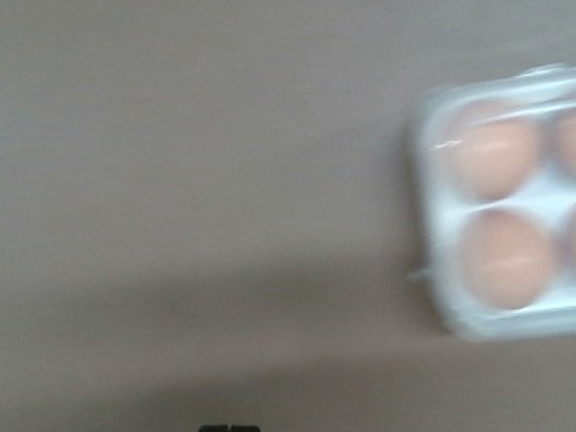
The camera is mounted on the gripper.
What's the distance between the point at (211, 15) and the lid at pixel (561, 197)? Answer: ~6.9 inches.
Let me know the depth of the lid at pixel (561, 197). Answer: ~10.2 inches.
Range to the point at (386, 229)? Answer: ~11.9 inches.
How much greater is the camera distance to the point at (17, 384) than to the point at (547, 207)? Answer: ~3.0 inches.
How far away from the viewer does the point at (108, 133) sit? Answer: ~12.5 inches.
